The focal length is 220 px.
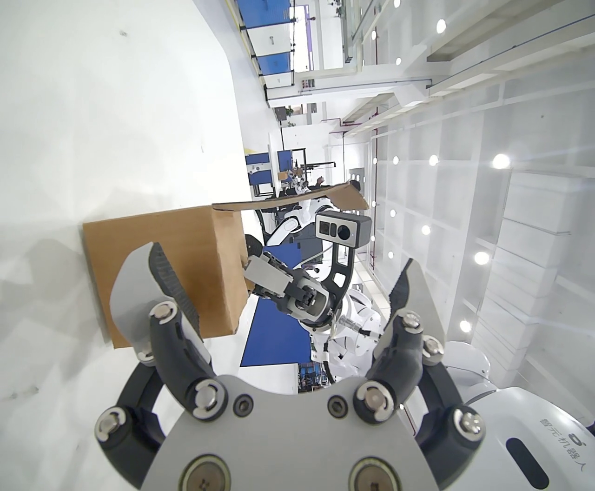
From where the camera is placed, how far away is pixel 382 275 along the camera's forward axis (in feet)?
24.44

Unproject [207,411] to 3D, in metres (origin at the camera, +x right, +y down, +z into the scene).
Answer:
(-0.022, 0.042, 0.056)

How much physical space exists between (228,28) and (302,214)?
10.530 ft

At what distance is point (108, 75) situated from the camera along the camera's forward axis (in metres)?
0.15

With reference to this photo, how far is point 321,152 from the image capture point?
659.9 centimetres

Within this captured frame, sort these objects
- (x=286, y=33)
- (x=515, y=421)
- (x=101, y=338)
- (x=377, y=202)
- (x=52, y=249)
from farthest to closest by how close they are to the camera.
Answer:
(x=377, y=202)
(x=286, y=33)
(x=515, y=421)
(x=101, y=338)
(x=52, y=249)

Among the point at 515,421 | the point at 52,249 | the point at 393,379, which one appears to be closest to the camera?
the point at 393,379

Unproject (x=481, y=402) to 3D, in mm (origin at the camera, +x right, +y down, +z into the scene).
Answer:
(337, 264, 359)

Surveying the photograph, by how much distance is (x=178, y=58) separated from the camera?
0.871 feet

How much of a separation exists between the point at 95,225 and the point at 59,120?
0.06m

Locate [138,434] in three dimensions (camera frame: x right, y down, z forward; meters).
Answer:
(-0.045, 0.054, 0.061)

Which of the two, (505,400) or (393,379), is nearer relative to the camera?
(393,379)

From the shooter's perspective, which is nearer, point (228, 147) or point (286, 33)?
point (228, 147)

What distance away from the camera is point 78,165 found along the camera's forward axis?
0.13 metres

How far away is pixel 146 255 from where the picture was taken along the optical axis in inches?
3.45

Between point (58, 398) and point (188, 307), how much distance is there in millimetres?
91

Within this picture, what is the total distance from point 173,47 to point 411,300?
1.218ft

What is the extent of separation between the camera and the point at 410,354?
6.6cm

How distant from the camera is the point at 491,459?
0.27 metres

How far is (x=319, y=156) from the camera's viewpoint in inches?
260.91

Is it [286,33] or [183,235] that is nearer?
[183,235]

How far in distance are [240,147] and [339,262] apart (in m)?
0.42

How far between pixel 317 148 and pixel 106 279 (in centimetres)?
720.0
